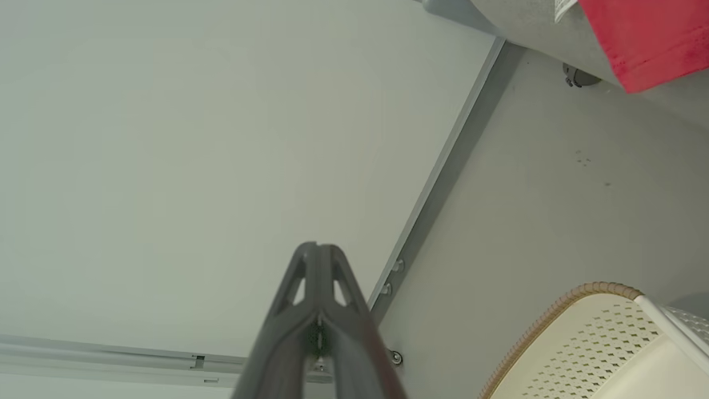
Operator: So how far is the basket at (538,336) from the spot at pixel (98,381)? Give it in millimetres. Answer in a sentence.
Robot: The spot at pixel (98,381) lies at a distance from the basket at (538,336) of about 918 mm.
Operator: Let me know the depth of the basket at (538,336). Give it in millimetres. Answer in a sentence.
Robot: From the viewpoint of this photo, the basket at (538,336) is 450 mm away.
Operator: Who's closer to the camera, the clothing at (658,0) or the spot at pixel (76,195)? Answer in a sentence.
Robot: The clothing at (658,0) and the spot at pixel (76,195) differ in depth, and the closer of them is the clothing at (658,0).
Operator: Work out how far the spot at pixel (98,381) is from the camera's viewpoint. Give it in millimetres. Answer in a sentence.
Robot: From the lens, the spot at pixel (98,381) is about 819 mm away.
Operator: Pick the nearer of the spot at pixel (418,297) and the spot at pixel (301,92). Answer in a sentence.
Robot: Between the spot at pixel (418,297) and the spot at pixel (301,92), the one more in the foreground is the spot at pixel (301,92).
Operator: Depth estimate for the spot at pixel (263,170), please. Give it in millimetres. Answer in a sentence.
Robot: The spot at pixel (263,170) lies at roughly 786 mm from the camera.
Operator: I want to know how far the spot at pixel (76,195) is from the clothing at (658,0). Give it in millimetres. Answer in a sentence.
Robot: The clothing at (658,0) lies at a distance from the spot at pixel (76,195) of about 877 mm.
